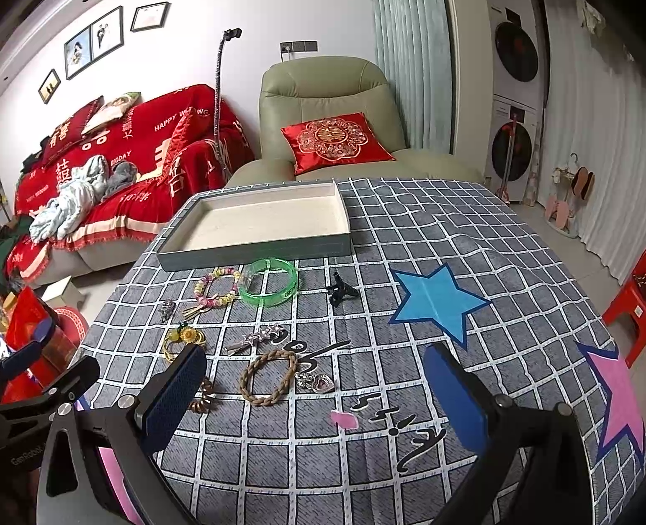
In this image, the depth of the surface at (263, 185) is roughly 59.2 cm.
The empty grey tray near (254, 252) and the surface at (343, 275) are 12.1 cm apart.
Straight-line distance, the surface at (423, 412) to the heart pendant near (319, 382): 9.5 cm.
